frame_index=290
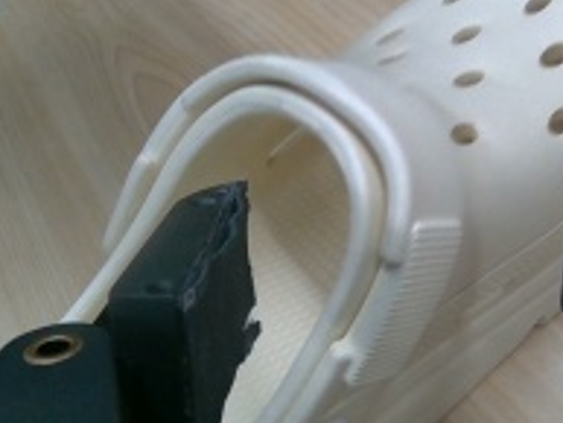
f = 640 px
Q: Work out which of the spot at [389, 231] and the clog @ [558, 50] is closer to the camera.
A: In the depth comparison of the spot at [389, 231] and the clog @ [558, 50], the closer one is the spot at [389, 231].
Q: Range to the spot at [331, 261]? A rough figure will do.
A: The estimated depth of the spot at [331, 261] from the camera is 227 mm.
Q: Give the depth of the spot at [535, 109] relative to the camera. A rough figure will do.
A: Seen from the camera, the spot at [535, 109] lies at a depth of 148 mm.
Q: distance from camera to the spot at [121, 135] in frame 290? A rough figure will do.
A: Along the camera's viewing axis, the spot at [121, 135] in frame 290 is 305 mm out.
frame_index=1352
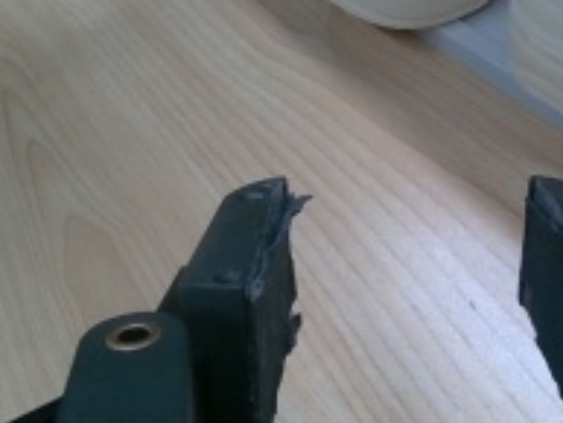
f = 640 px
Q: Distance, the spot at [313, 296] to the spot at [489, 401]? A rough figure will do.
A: Taking depth into account, the spot at [313, 296] and the spot at [489, 401] are 66 mm apart.
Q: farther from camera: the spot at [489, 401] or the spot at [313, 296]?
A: Comparing the spot at [489, 401] with the spot at [313, 296], the object at greater depth is the spot at [313, 296].
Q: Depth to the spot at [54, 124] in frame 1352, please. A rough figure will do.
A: Seen from the camera, the spot at [54, 124] in frame 1352 lies at a depth of 311 mm.
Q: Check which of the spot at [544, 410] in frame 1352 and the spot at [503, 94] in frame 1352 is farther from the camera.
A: Given the spot at [544, 410] in frame 1352 and the spot at [503, 94] in frame 1352, the farther one from the lens is the spot at [503, 94] in frame 1352.
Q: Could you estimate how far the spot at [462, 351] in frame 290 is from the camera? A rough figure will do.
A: Relative to the camera, the spot at [462, 351] in frame 290 sits at a depth of 165 mm.
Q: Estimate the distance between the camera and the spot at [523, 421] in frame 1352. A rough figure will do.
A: The spot at [523, 421] in frame 1352 has a depth from the camera of 168 mm.
